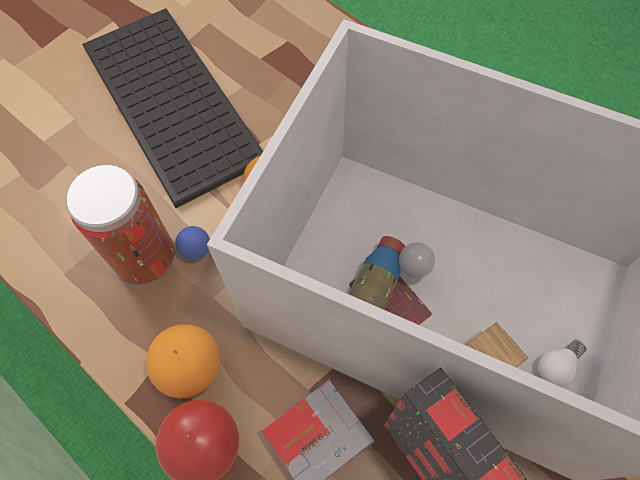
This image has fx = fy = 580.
whats closer to the camera the keyboard @ (173, 106) or the jar @ (120, 223) Answer: jar
Give me the depth of the box @ (318, 435). Answer in centimeters. Number only. Answer: 57.7
Tell me whether point (217, 20) is closer to the camera than the bulb @ (561, 363). Reply YES or NO. Answer: NO
Report the depth value at point (320, 466). Answer in centimeters. Number only. Answer: 56.5
